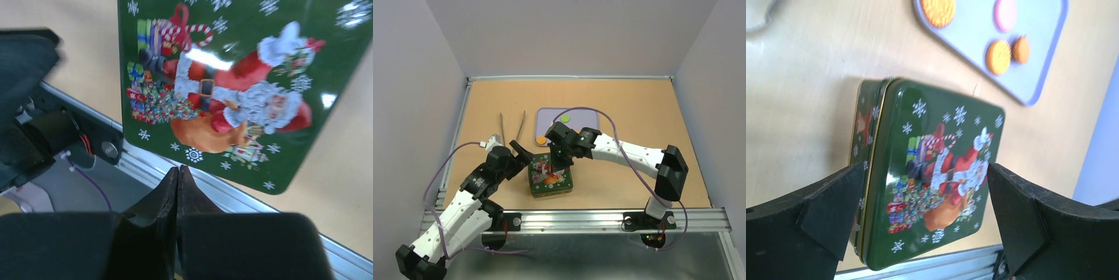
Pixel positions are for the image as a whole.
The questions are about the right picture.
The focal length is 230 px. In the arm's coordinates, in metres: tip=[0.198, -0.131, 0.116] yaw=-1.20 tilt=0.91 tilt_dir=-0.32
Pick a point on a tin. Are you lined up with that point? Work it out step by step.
Tin: at (932, 174)
Going straight down, the gripper lands at: (891, 153)
Gap right in the image ≈ 0.044 m
Gap up in the image ≈ -0.029 m
Image right, in the arm's axes = (cos(yaw), sin(yaw)) = (cos(-1.20), sin(-1.20)) = (0.362, -0.932)
Image up, in the arm's axes = (-sin(yaw), cos(yaw)) = (0.932, 0.362)
Move = gap right * image right + gap up * image up = 0.044 * (0.362, -0.932) + (-0.029) * (0.932, 0.362) = (-0.011, -0.052) m
Goal = tip + move = (0.198, -0.131) + (-0.011, -0.052) = (0.187, -0.183) m
Length of the move = sqrt((-0.011)^2 + (-0.052)^2) = 0.053 m
Lined up (within 0.02 m)? 0.053 >= 0.02, so no
